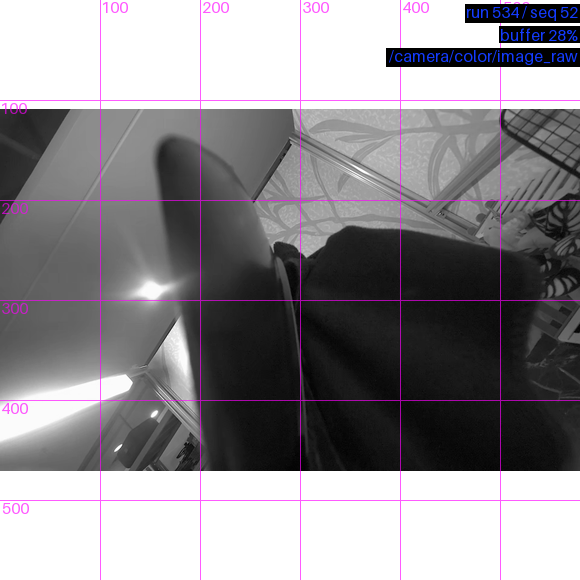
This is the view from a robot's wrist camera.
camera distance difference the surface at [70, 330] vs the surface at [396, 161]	100.5 cm
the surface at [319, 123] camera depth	65.6 cm
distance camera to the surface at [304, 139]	74.6 cm
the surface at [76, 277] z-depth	144.0 cm
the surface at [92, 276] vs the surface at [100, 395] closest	The surface at [100, 395]
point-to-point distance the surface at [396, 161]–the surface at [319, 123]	26.9 cm
